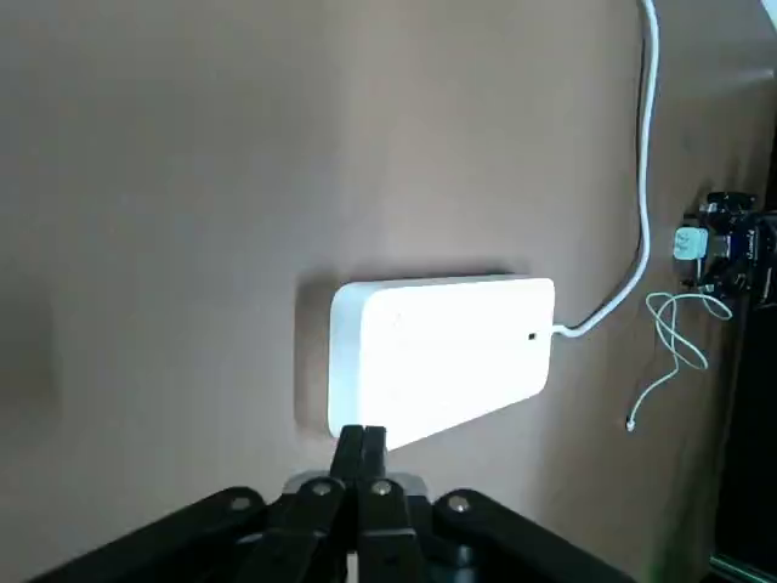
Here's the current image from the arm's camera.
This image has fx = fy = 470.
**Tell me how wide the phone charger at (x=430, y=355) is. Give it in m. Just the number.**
0.088

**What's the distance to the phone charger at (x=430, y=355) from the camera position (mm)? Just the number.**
262

